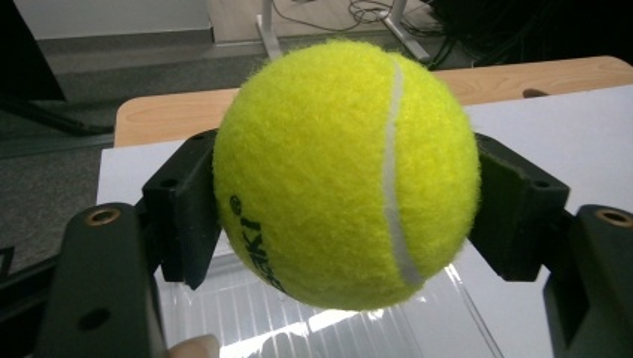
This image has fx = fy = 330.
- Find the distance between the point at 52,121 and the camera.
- 1.06 m
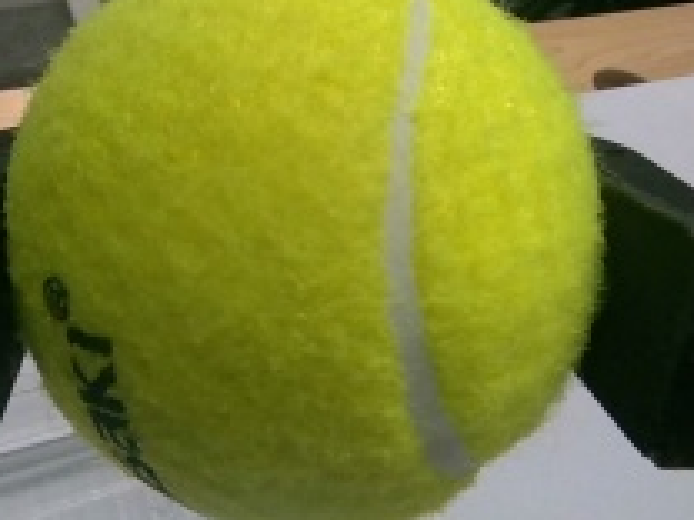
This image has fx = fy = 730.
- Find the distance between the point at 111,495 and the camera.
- 0.24 m
